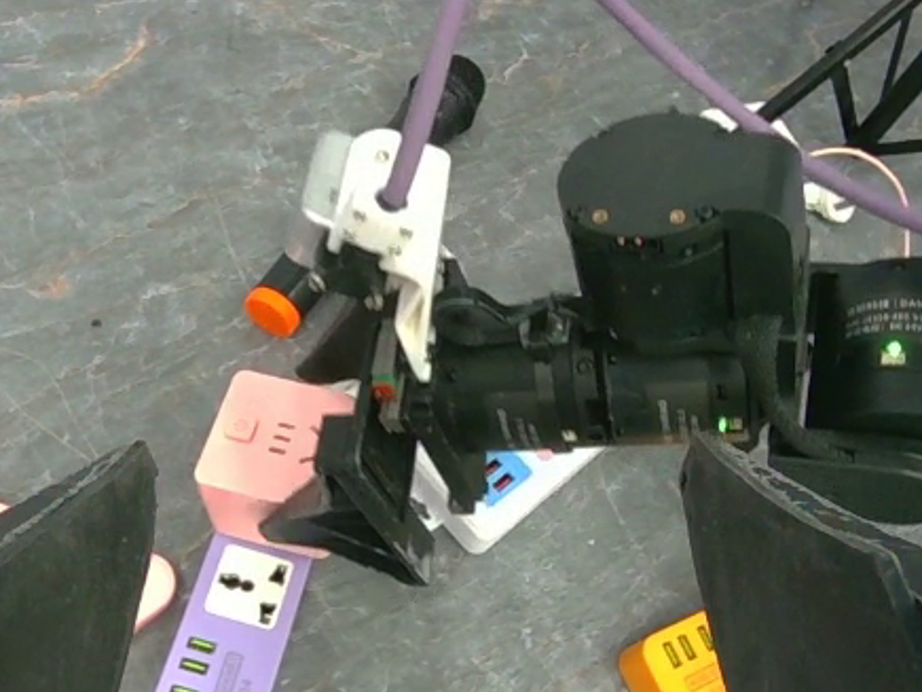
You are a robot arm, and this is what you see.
To stack the pink cube power socket on top of the white power strip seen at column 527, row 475, which way across the picture must the pink cube power socket be moved, right or left?
=> Right.
Sliding the white power strip straight sideways in the image until it meets the pink cube power socket, which direction would it travel: left or right?
=> Left.
